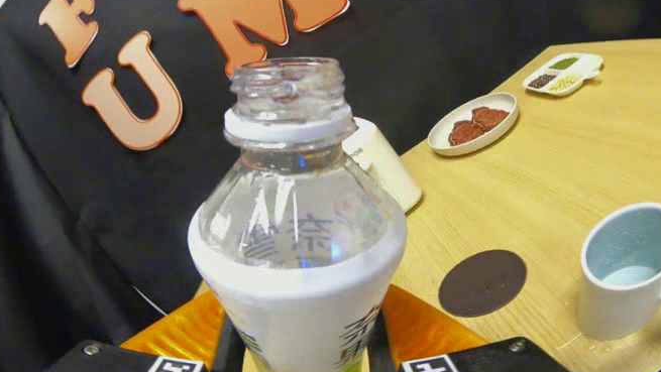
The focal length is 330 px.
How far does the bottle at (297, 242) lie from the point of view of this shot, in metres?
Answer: 0.077 m.
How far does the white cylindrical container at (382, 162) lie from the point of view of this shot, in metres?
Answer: 0.454 m.
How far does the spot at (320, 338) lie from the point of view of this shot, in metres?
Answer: 0.089 m.
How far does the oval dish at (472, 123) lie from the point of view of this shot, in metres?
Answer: 0.575 m.
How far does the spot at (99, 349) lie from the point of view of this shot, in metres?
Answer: 0.070 m.
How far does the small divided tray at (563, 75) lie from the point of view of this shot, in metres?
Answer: 0.487 m.
